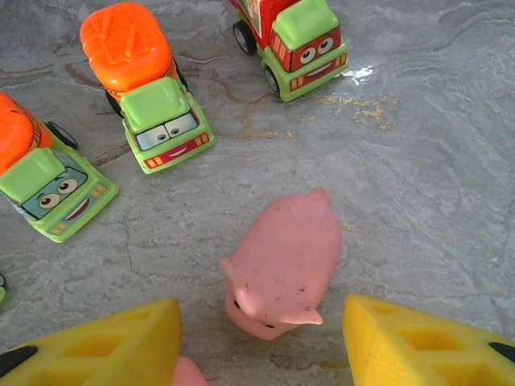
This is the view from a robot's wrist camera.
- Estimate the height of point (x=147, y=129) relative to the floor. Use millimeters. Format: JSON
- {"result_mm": 26}
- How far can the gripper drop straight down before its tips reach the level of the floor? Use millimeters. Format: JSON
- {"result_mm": 20}
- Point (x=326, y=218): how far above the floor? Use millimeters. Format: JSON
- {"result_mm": 23}
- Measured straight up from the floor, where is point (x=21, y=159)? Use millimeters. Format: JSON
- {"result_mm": 30}
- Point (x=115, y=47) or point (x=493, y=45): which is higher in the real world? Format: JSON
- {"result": "point (x=115, y=47)"}
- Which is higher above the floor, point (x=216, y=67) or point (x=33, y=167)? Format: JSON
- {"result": "point (x=33, y=167)"}
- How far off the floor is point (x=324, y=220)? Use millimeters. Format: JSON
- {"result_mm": 23}
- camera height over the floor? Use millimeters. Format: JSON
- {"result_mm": 118}
